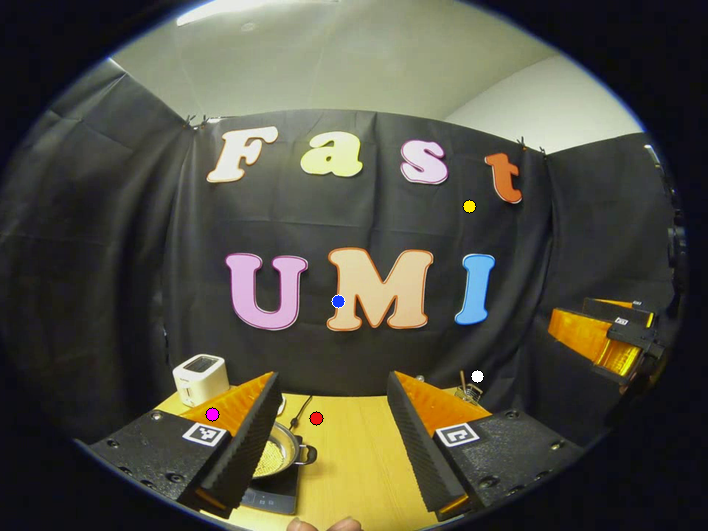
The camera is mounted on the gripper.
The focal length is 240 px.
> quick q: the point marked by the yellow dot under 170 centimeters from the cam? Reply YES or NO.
YES.
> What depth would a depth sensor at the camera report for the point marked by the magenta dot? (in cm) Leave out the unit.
7.4
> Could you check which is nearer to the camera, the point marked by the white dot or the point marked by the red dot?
point marked by the red dot
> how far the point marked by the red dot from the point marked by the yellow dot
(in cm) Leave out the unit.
104.7
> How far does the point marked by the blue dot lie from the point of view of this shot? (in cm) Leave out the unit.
79.4
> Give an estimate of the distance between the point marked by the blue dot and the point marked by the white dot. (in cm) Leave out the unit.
72.6
